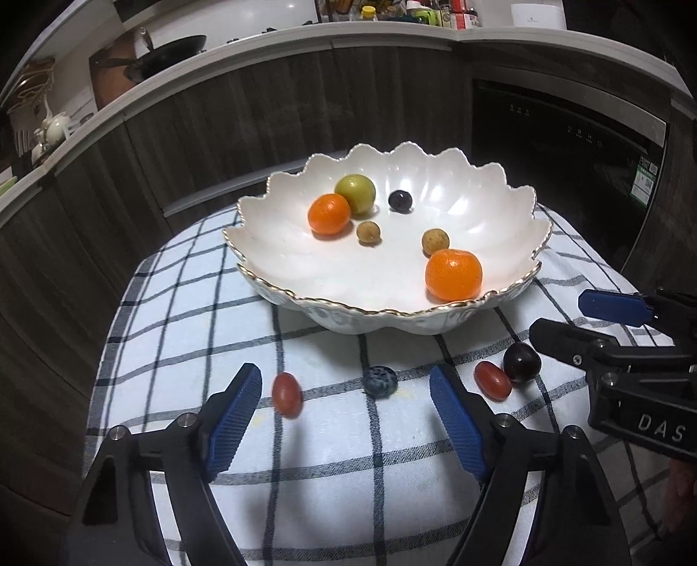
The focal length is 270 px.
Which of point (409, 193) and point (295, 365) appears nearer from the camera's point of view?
point (295, 365)

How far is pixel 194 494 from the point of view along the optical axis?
1.60 inches

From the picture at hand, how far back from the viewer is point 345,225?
0.269 metres

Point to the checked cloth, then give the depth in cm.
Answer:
(331,470), 13.1 cm

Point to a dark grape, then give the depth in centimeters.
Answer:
(522, 362), 13.8 centimeters

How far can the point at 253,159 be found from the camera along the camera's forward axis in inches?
24.75

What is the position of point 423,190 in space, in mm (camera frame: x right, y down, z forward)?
(96, -129, 298)

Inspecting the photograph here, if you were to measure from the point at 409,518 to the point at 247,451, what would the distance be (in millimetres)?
106

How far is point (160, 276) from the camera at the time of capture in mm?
284

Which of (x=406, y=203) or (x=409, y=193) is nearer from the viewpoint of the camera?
(x=406, y=203)

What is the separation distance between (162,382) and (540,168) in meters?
0.781

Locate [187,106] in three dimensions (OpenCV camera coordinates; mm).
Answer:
(-400, -483, 463)

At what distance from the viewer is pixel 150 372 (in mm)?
187

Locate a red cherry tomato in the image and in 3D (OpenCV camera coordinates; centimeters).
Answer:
(286, 394), at (-3.6, 6.1, 15.7)

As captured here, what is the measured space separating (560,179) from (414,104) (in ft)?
1.467

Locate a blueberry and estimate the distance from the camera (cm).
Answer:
(380,381), 15.5 cm

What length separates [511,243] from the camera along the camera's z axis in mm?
198

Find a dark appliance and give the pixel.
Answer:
(562, 144)

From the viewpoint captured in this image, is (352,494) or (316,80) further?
(316,80)

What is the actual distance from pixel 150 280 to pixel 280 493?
0.986 feet

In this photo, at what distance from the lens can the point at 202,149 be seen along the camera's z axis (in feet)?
1.843

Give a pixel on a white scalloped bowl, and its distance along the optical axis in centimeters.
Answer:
(514,222), 20.4 centimeters

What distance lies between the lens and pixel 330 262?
25.0 centimetres
